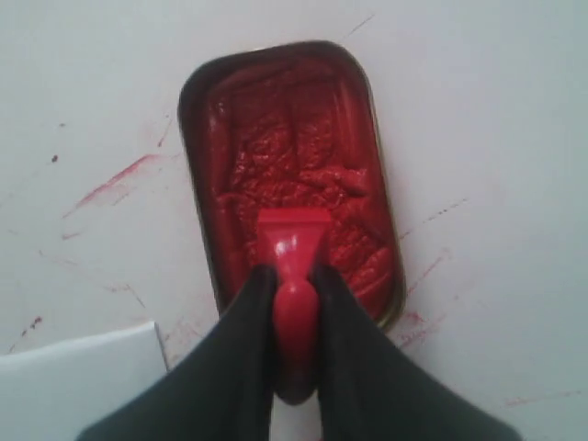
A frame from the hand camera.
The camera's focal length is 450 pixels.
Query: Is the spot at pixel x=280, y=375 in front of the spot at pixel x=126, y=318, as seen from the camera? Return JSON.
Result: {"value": true}
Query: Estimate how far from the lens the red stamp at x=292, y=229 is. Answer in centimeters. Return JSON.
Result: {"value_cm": 12.0}
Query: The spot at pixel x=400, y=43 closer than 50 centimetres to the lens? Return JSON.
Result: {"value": true}
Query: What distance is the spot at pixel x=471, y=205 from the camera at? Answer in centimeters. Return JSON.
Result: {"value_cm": 22.2}
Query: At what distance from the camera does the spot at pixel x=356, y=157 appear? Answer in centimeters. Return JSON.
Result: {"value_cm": 20.4}
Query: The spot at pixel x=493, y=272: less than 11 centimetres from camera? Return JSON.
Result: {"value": false}
